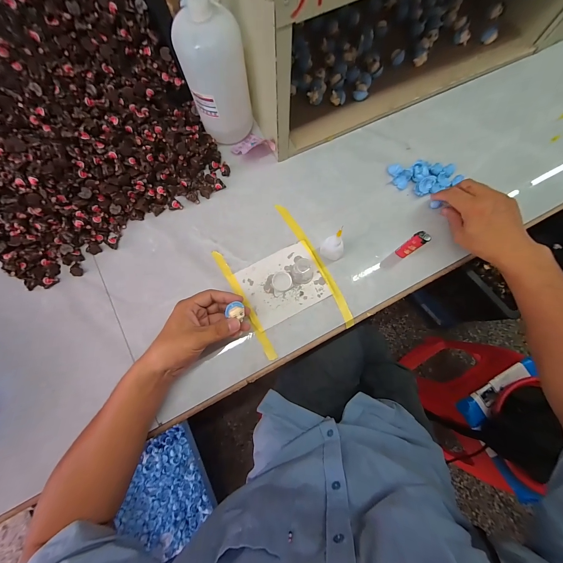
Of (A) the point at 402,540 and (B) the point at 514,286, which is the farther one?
(B) the point at 514,286

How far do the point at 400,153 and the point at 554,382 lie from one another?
1.380ft

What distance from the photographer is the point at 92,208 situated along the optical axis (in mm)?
425

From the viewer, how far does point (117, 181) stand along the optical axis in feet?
1.408

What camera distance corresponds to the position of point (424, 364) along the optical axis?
3.639 ft

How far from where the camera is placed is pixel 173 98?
18.26 inches

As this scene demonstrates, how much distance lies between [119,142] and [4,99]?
0.577 ft

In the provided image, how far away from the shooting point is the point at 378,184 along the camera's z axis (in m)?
0.465

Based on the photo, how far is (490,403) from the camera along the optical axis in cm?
63.7

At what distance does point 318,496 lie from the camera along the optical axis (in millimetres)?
352

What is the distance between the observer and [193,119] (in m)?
0.465

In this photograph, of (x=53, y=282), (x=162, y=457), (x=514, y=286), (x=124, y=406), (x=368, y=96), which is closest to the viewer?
(x=124, y=406)

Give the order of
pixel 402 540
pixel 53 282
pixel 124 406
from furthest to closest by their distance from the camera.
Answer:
pixel 53 282 > pixel 124 406 > pixel 402 540

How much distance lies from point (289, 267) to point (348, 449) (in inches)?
12.06

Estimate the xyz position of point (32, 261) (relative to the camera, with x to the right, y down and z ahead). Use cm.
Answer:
(-40.5, -3.3, 41.8)

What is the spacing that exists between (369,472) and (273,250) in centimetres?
36.8

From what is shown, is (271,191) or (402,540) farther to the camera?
(271,191)

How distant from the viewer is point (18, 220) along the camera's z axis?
16.17 inches

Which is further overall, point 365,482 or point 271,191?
point 271,191

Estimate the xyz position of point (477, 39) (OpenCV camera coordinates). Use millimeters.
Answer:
(390, -482, 511)

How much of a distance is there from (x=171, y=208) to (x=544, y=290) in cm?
56.1

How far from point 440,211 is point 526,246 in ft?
0.431

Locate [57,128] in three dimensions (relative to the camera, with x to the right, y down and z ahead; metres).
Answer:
(-0.341, -0.232, 0.390)
